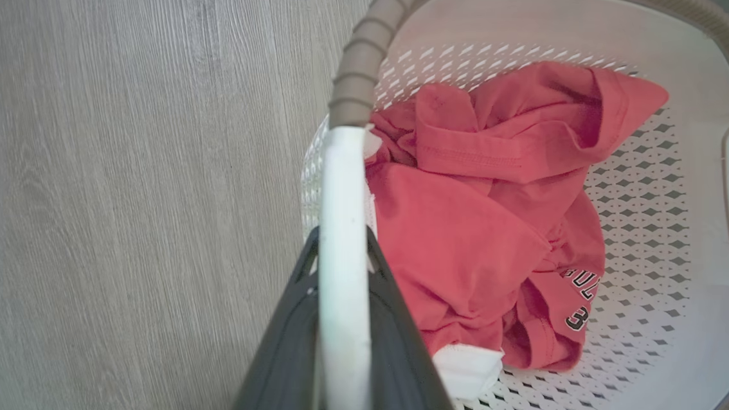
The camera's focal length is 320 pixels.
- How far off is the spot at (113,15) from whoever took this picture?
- 33.5 cm
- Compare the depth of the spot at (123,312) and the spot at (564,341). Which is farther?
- The spot at (123,312)
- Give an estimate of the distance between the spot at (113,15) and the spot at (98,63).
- 6.1 cm
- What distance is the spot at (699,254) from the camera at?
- 22.3 cm
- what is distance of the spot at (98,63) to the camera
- 33.5 cm
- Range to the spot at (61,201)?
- 33.7 cm
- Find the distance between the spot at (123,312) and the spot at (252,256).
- 16.8 cm
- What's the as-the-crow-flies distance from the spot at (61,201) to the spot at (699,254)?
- 60.2 cm
